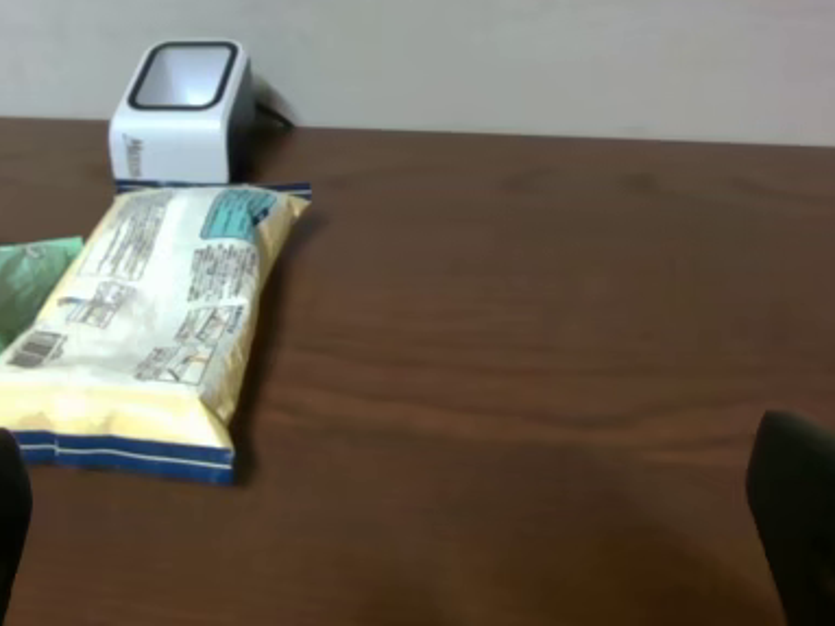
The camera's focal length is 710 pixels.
In this image, the snack bag seen at [112, 387] sits on the gripper's left.
Counting only the direction the gripper points, the snack bag seen at [112, 387] is ahead of the jaw tips by 6.9 inches.
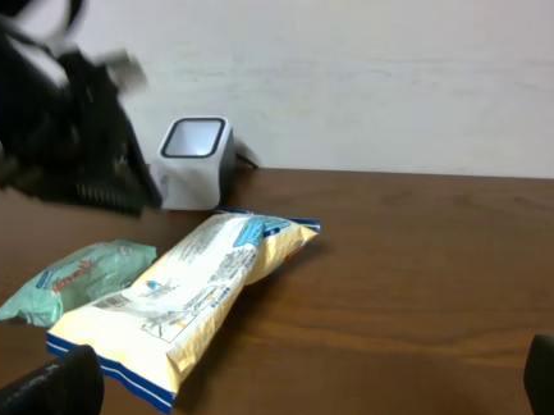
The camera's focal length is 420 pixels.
In this image, the snack bag seen at [102, 267] sits on the gripper's left.
Counting only the direction the gripper points, the snack bag seen at [102, 267] is ahead of the jaw tips by 9.8 inches.
